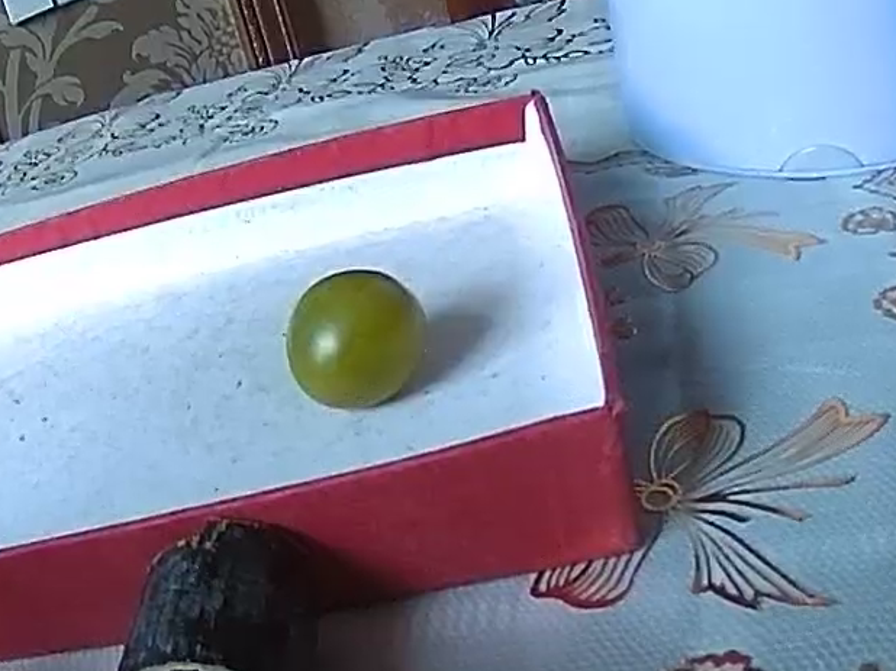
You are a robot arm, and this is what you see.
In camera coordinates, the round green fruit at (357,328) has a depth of 10 inches.
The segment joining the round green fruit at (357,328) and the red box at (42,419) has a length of 5 inches.
